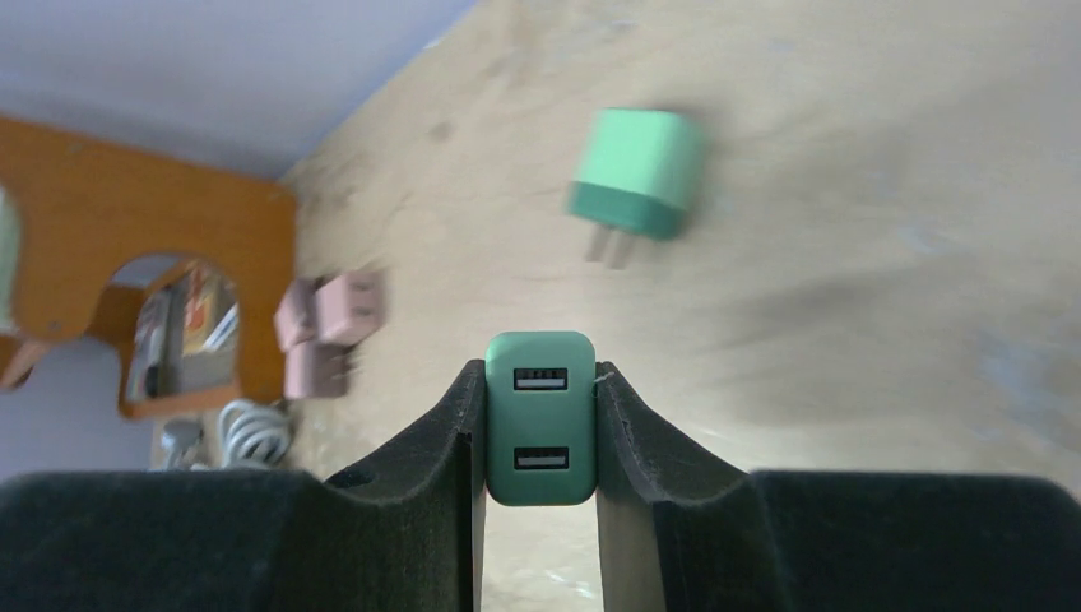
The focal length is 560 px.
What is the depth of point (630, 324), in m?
0.235
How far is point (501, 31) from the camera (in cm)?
31.5
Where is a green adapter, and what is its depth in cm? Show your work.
Location: (538, 362)
Edge pixels: (541, 332), (541, 504)
Span in pixels = 504 - 332 = 172 px
Real span: about 3.8 cm
Depth = focal length * real span / span in pixels = 560 * 3.8 / 172 = 12.4 cm
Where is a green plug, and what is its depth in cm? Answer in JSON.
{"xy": [640, 172], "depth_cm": 20.5}
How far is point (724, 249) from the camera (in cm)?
20.9
